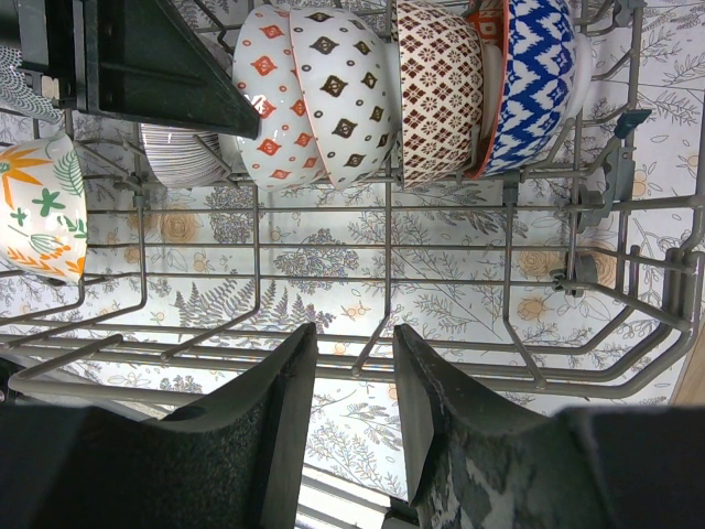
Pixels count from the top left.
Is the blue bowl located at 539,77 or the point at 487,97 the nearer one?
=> The blue bowl located at 539,77.
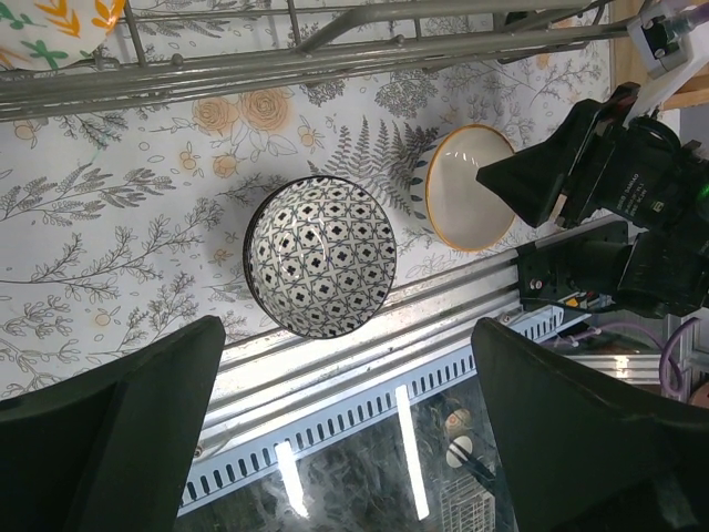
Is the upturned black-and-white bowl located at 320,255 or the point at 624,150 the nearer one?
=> The point at 624,150.
